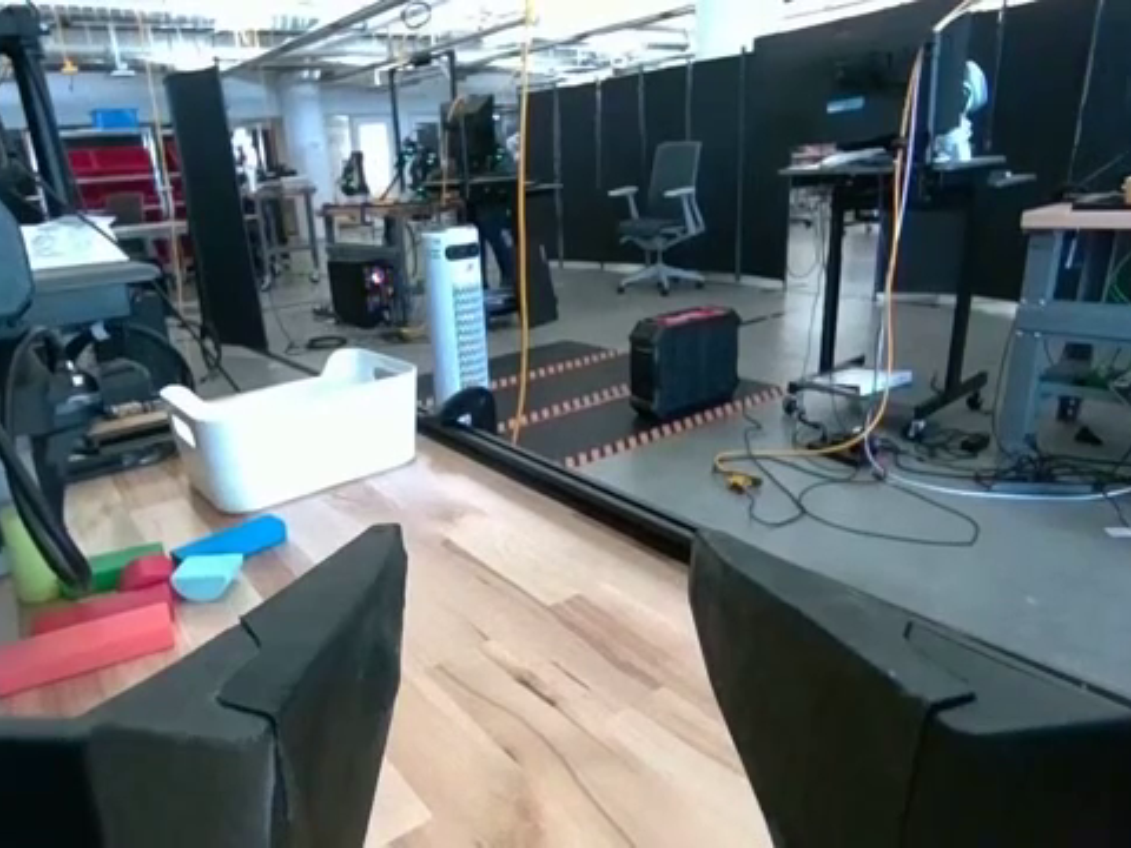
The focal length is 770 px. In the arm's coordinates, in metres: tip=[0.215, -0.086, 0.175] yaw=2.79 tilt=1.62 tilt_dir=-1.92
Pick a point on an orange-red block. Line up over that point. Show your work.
Orange-red block: at (88, 646)
Spot straight below the gripper: below the image
Offset right in the image: about -0.236 m
Offset up in the image: about 0.261 m
Image right, in the arm's axes = (cos(yaw), sin(yaw)) = (cos(2.79), sin(2.79)) = (-0.939, 0.344)
Image up, in the arm's axes = (-sin(yaw), cos(yaw)) = (-0.344, -0.939)
Move = offset right * image right + offset up * image up = -0.236 * (-0.939, 0.344) + 0.261 * (-0.344, -0.939) = (0.132, -0.326) m
Target = tip + move = (0.215, -0.086) + (0.132, -0.326) = (0.347, -0.412) m
Length of the move = sqrt(0.132^2 + (-0.326)^2) = 0.352 m
Lined up before the move (within 0.02 m)? 0.352 >= 0.02, so no
